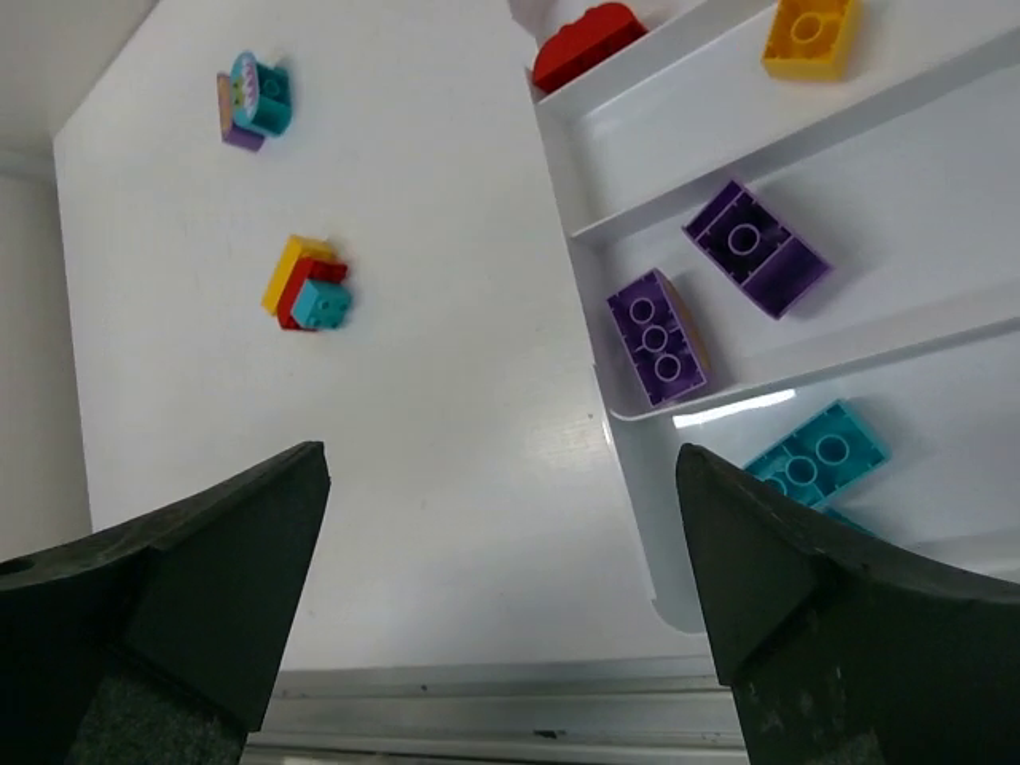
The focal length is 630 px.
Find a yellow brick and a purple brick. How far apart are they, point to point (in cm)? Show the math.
Yellow brick: pixel (813, 32), depth ≈ 27.8 cm
Purple brick: pixel (745, 239), depth ≈ 27.3 cm
Gap across the image ≈ 10.0 cm
Depth gap = 27.8 - 27.3 = 0.5 cm
Total distance = √(gap across the image² + depth gap²) = √(10.0² + 0.5²) = 10.0 cm
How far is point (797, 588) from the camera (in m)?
0.08
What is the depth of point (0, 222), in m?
0.81
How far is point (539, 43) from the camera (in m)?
0.37
